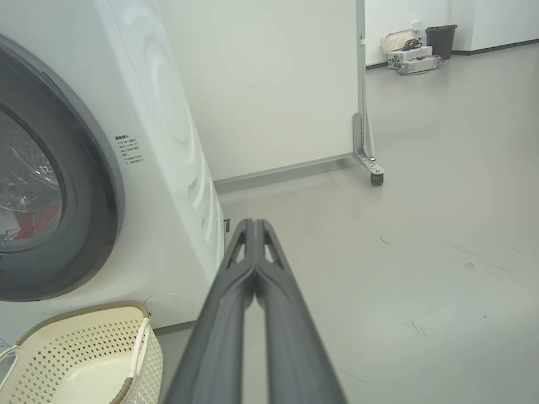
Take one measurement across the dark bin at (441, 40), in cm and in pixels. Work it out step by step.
True size ~ 27.3 cm
Opposite edges: (440, 25), (443, 59)
Apparent size = sqrt((443 - 440)**2 + (59 - 25)**2) = 34 px
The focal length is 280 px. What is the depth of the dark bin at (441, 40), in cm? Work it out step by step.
Depth = focal length * true size / apparent size = 280 * 27.3 / 34 = 224.8 cm
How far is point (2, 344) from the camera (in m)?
0.619
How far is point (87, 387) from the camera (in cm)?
57.4
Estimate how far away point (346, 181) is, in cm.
108.3
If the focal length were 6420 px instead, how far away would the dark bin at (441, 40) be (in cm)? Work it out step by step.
Depth = focal length * true size / apparent size = 6420 * 27.3 / 34 = 5154.9 cm
